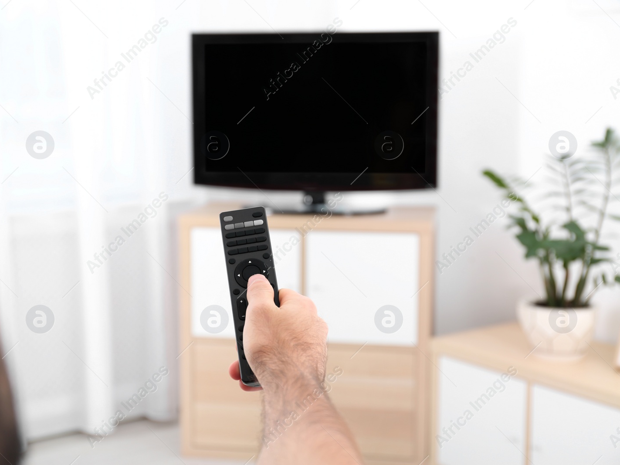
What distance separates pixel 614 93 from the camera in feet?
5.84

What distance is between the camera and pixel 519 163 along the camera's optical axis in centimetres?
200

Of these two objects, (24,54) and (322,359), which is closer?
(322,359)

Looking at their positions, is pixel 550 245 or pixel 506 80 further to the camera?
pixel 506 80

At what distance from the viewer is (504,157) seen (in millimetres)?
2029

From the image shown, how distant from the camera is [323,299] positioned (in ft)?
5.99

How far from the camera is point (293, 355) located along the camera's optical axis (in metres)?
0.79

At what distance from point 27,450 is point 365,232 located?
4.38 feet

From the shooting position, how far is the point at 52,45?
1.89 m

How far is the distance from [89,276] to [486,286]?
138 cm

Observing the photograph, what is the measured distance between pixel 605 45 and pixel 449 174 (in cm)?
62

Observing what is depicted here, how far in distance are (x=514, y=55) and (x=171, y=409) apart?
5.77 feet

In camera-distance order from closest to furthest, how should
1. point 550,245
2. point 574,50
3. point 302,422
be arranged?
point 302,422 → point 550,245 → point 574,50

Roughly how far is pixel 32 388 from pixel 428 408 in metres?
1.31

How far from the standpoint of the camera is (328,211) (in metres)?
1.88

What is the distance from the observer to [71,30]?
1906mm

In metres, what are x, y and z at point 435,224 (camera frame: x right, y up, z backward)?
(0.44, 0.03, -2.07)

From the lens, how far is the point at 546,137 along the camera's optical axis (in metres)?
1.93

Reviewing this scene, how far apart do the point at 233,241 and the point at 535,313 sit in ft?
3.43

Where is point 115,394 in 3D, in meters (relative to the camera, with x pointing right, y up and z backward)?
(-0.71, -0.59, -2.15)

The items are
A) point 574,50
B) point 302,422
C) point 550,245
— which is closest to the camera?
point 302,422

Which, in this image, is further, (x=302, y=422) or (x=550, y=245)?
(x=550, y=245)

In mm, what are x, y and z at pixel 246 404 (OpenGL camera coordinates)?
(-205, -554, -1903)
